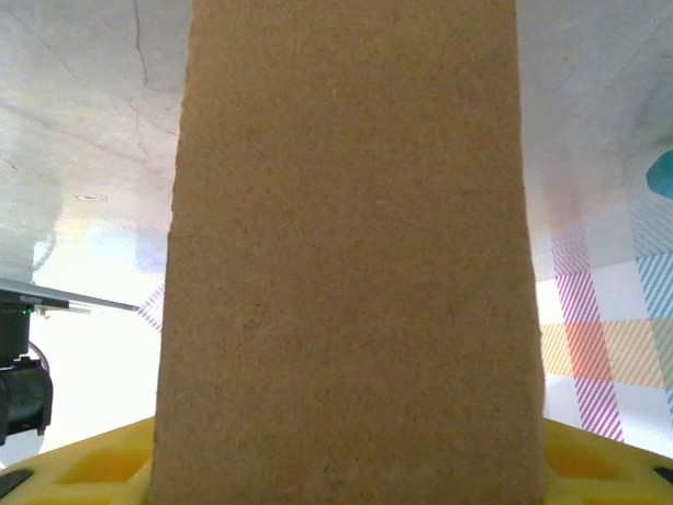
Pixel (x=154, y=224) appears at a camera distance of 9.5 inches.
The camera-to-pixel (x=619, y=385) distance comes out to 23.8 inches.
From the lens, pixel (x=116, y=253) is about 12.1 inches away.
